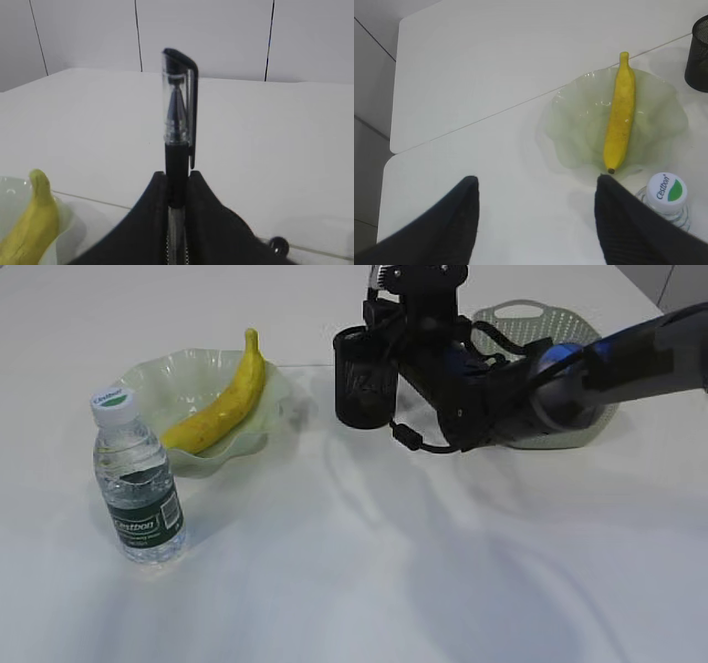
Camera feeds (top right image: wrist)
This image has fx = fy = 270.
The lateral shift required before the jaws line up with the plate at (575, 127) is 8 cm right.
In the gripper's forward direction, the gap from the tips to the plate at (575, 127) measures 37 cm.
